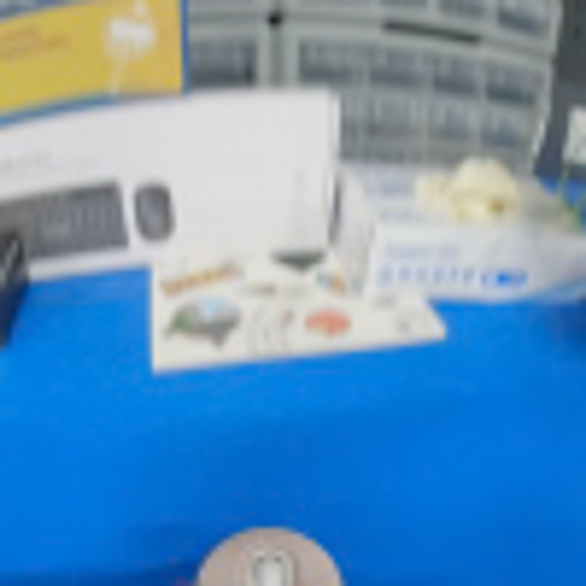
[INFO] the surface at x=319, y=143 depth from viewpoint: 40.1 centimeters
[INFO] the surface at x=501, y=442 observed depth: 28.8 centimeters
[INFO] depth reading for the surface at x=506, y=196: 39.5 centimeters
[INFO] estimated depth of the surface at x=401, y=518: 24.3 centimeters
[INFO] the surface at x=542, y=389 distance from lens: 32.9 centimeters
